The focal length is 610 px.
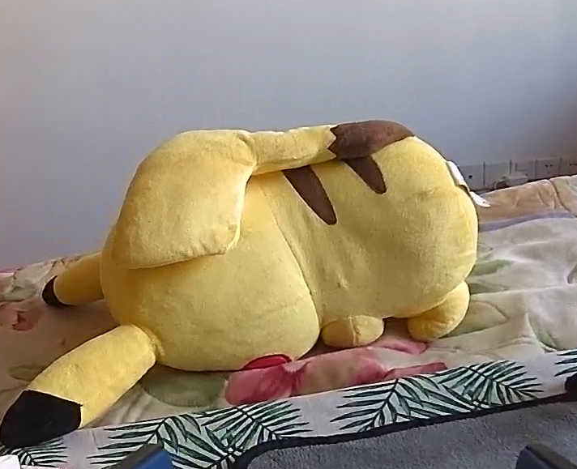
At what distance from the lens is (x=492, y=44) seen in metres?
1.511

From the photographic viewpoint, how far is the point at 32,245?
160.0cm

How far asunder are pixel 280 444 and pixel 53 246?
135.7 cm

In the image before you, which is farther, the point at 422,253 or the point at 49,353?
the point at 49,353

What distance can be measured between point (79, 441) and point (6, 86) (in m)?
1.270

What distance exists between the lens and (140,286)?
534mm

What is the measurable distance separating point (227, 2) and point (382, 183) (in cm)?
103.7

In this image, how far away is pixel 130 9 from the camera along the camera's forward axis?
1.411 m

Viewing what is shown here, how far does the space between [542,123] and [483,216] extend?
3.007 ft

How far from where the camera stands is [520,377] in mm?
478

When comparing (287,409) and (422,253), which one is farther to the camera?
(422,253)

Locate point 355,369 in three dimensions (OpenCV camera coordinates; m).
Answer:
(0.061, 0.124, 0.542)

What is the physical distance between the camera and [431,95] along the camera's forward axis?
61.01 inches

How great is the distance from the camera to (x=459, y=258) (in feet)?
1.912

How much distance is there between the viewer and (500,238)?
784mm

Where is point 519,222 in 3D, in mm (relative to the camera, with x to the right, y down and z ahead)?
(328, -23, 820)

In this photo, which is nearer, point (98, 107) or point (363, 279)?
point (363, 279)

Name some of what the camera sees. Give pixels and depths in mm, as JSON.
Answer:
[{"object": "big yellow plush toy", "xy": [295, 254], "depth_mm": 567}, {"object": "leaf-print cloth", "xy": [425, 392], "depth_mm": 474}]
